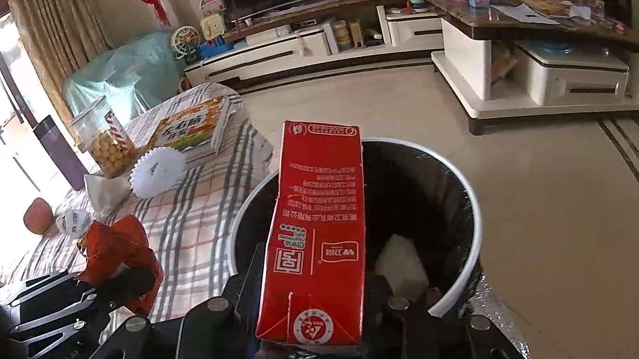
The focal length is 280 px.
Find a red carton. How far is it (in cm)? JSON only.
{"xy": [312, 297], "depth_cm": 7.5}
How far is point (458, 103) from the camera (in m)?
1.129
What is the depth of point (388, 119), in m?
1.210
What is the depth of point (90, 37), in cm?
186.5
